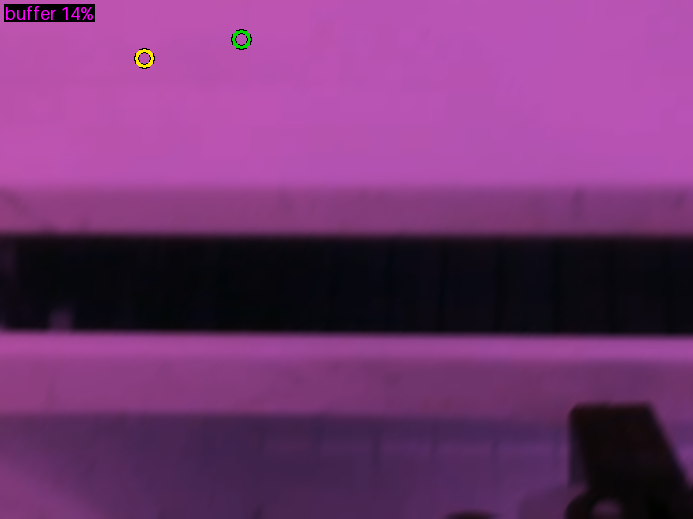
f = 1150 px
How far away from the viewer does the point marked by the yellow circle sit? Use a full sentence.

From the lens, the point marked by the yellow circle is about 8.3 inches away.

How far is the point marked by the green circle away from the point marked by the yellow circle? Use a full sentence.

The distance from the point marked by the green circle to the point marked by the yellow circle is 0.7 inches.

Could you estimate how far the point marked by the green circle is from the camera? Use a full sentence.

The estimated depth of the point marked by the green circle from the camera is 8.3 inches.

